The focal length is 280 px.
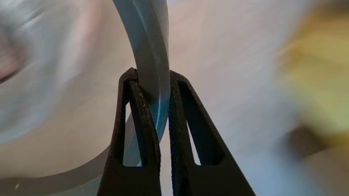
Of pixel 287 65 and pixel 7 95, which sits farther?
pixel 287 65

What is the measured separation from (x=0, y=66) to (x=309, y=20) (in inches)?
22.48

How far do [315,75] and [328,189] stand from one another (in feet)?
0.687

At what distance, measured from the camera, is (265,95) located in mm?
652

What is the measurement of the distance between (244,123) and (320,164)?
0.166 metres

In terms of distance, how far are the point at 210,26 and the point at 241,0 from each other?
7.6 cm

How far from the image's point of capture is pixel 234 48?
1.990 ft

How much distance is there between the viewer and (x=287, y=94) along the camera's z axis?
0.655 m

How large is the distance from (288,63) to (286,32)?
0.066 meters

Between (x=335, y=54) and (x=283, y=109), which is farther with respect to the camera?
(x=283, y=109)

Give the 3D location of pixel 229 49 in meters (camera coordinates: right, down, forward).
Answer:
(0.113, -0.102, 0.607)

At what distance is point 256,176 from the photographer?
0.732 meters

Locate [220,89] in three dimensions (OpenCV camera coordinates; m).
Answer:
(0.098, -0.020, 0.639)

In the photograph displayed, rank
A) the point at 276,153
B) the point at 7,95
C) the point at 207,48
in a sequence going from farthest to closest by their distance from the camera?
the point at 276,153, the point at 207,48, the point at 7,95

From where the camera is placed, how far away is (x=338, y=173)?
0.547 m

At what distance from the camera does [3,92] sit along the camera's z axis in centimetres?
36.8

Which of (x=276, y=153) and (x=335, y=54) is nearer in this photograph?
(x=335, y=54)

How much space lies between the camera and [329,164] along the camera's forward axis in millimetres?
568

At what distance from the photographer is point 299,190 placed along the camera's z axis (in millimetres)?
756

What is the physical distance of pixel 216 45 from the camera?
0.601 meters

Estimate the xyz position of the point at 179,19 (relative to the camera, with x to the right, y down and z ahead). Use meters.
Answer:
(0.008, -0.161, 0.573)

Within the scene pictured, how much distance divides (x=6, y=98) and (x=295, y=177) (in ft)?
2.224

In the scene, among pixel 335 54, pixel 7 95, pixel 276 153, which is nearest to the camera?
pixel 7 95
